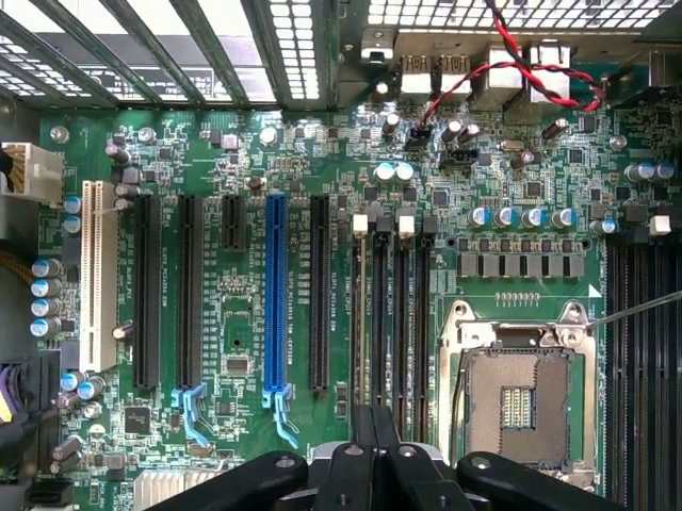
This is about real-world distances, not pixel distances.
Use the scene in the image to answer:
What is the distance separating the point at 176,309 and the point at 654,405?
23.5 centimetres

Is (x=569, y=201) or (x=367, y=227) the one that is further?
(x=569, y=201)

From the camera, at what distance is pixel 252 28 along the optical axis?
0.434 ft

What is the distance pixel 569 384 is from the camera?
0.202 meters

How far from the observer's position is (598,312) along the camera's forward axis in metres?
0.204

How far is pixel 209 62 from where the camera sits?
6.18 inches

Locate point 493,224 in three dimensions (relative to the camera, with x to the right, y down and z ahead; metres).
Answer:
(0.075, -0.018, 0.204)

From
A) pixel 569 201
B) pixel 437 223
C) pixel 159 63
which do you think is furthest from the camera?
pixel 569 201

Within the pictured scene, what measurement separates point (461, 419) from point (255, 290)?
11.8 cm

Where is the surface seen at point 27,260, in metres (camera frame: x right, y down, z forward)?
(-0.148, 0.000, 0.196)

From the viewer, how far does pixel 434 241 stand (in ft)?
0.620

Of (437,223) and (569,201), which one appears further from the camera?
(569,201)

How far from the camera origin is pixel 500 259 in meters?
0.200

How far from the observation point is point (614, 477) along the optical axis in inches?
7.89

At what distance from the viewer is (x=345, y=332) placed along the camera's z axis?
202mm

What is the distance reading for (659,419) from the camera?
200mm

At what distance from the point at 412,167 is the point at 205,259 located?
11.0 cm

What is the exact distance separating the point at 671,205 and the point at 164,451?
272 mm

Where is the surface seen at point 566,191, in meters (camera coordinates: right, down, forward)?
(0.111, -0.034, 0.205)

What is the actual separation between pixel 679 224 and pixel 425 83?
134mm

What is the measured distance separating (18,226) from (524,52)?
241mm

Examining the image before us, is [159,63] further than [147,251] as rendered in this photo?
No

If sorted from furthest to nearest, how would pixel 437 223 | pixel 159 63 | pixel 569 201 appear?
pixel 569 201
pixel 437 223
pixel 159 63
